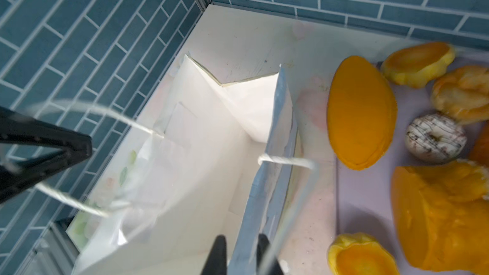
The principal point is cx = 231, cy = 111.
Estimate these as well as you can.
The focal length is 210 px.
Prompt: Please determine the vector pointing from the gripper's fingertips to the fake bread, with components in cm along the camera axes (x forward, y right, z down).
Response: (23.9, 19.0, -5.7)

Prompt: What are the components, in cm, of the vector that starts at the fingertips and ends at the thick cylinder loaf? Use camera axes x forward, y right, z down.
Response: (13.1, 23.0, 3.8)

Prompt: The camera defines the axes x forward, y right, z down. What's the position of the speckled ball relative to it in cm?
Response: (31.6, 29.4, 1.8)

